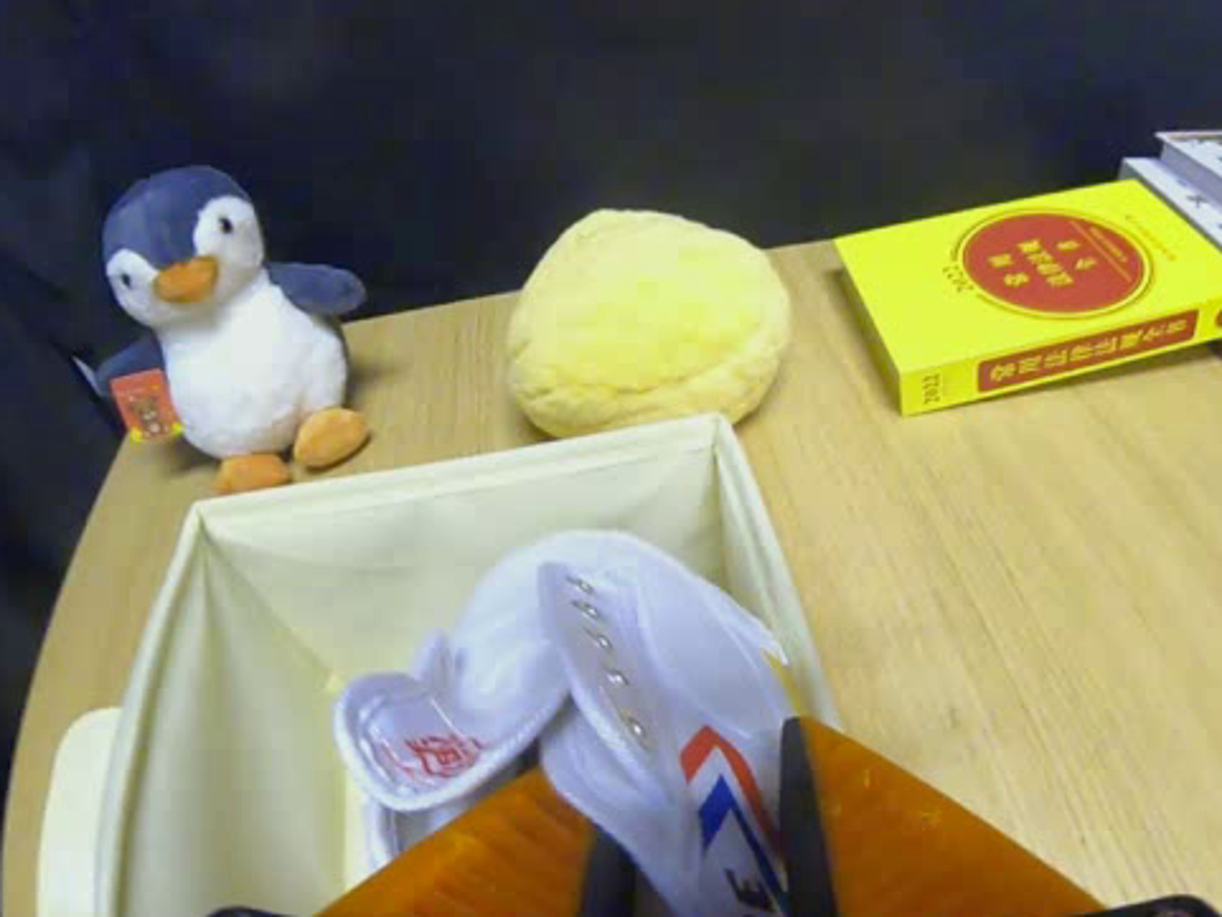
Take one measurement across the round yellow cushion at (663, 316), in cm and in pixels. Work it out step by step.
Real size ≈ 15.7 cm
Edges: (509, 331), (790, 305)
Size in pixels = √((790 − 509)² + (331 − 305)²) = 282 px
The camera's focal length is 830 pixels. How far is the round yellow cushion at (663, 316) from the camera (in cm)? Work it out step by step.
Distance from the camera = focal length × real size ÷ size in pixels = 830 × 15.7 ÷ 282 = 46.2 cm
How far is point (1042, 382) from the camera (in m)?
0.523
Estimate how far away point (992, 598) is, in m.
0.390
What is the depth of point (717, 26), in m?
0.607
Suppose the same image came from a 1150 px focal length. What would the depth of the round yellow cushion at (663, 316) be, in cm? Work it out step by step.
Distance from the camera = focal length × real size ÷ size in pixels = 1150 × 15.7 ÷ 282 = 64.0 cm
